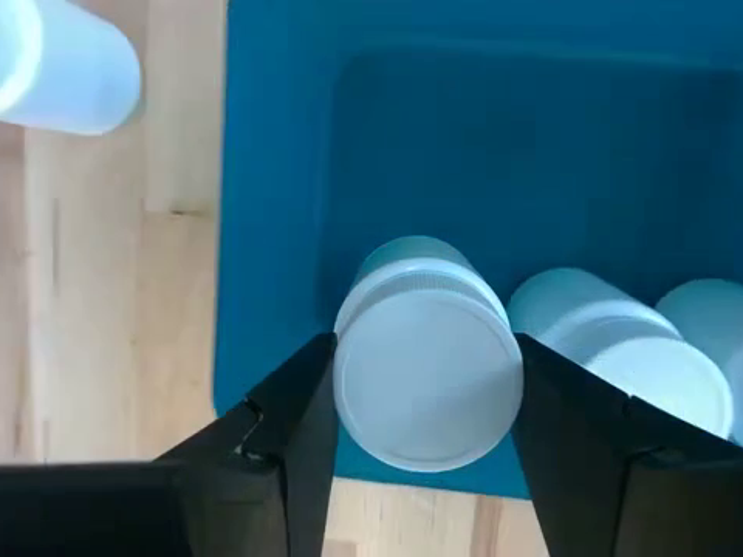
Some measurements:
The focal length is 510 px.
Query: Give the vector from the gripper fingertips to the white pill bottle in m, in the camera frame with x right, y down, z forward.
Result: (-0.003, -0.001, -0.015)
